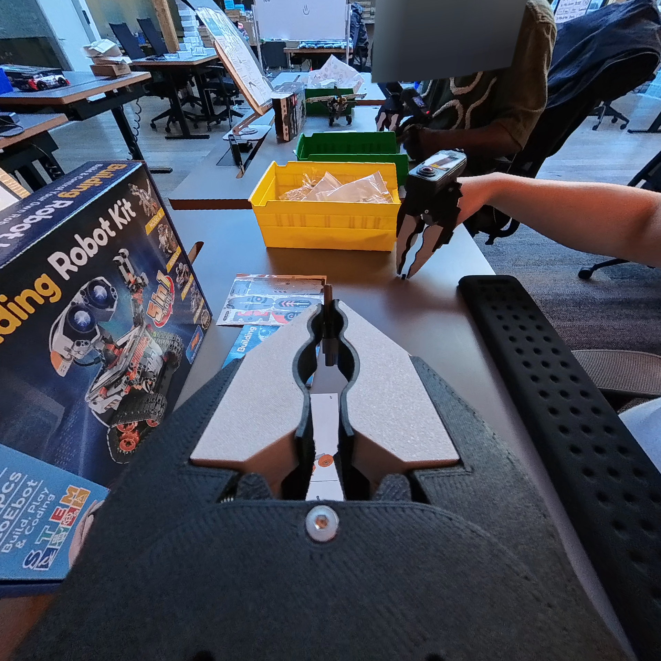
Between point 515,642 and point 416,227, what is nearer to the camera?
point 515,642

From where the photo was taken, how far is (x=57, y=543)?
195mm

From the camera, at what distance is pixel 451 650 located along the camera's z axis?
3.8 cm

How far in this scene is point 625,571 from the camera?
0.734 feet

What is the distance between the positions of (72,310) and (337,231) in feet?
1.41

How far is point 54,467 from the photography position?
0.627 feet

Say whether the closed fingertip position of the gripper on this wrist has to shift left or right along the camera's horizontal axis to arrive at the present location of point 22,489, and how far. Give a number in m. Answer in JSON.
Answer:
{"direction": "left", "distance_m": 0.191}

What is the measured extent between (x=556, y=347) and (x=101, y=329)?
0.52 m

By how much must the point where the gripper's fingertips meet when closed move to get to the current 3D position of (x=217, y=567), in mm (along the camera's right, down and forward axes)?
(-18, 53, -108)

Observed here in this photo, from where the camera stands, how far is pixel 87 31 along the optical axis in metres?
4.54

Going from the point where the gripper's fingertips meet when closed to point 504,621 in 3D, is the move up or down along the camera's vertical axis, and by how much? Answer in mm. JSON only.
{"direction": "down", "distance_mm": 56}

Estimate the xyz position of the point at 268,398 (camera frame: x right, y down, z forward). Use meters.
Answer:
(-0.018, 0.020, 0.080)

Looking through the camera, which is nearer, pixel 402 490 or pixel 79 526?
pixel 402 490

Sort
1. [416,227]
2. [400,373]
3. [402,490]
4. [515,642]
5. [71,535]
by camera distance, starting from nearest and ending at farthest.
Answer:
1. [515,642]
2. [402,490]
3. [400,373]
4. [71,535]
5. [416,227]

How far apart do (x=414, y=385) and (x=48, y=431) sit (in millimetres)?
245

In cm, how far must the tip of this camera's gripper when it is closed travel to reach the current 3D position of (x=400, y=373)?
7.4

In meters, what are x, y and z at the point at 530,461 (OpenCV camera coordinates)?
(0.214, 0.140, 0.298)

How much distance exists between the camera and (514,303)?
432mm

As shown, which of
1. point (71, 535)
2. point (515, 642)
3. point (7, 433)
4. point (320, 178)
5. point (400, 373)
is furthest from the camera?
point (320, 178)

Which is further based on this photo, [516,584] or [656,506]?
[656,506]

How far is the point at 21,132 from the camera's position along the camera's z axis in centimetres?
135.0

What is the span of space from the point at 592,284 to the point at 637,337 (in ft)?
1.30

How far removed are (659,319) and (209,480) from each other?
2.17 metres

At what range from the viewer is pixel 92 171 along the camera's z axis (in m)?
0.26

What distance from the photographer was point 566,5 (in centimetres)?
235.8

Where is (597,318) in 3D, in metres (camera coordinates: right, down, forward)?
(1.356, -0.059, 1.411)

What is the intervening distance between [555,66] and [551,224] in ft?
3.34
